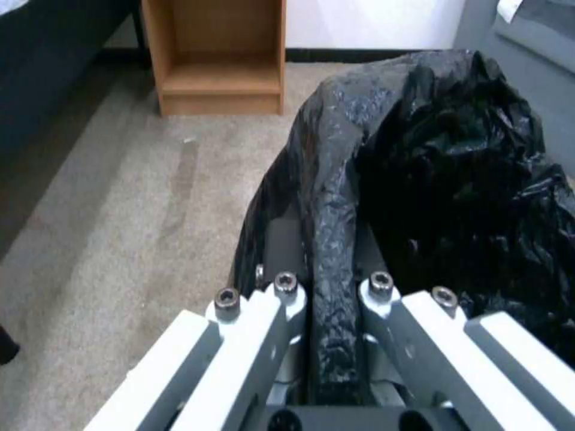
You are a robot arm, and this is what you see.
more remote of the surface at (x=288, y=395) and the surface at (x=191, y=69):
the surface at (x=191, y=69)
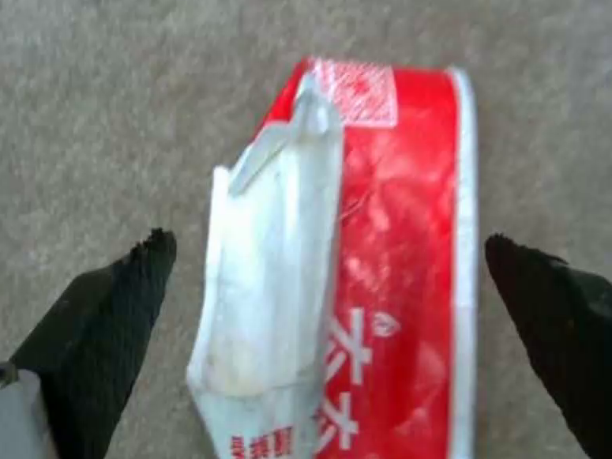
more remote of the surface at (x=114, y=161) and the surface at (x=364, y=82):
the surface at (x=114, y=161)
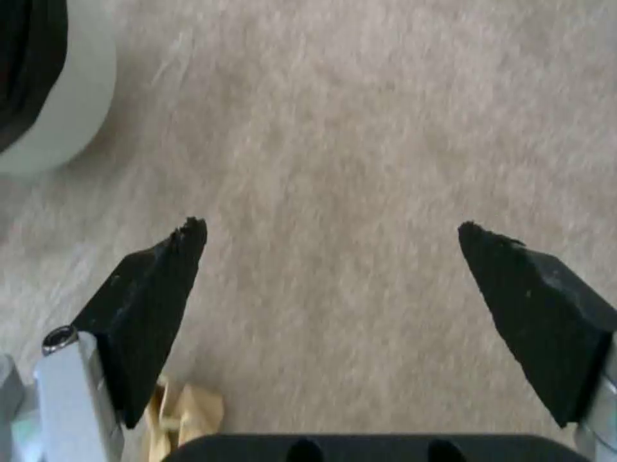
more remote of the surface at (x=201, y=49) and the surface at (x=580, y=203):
the surface at (x=201, y=49)
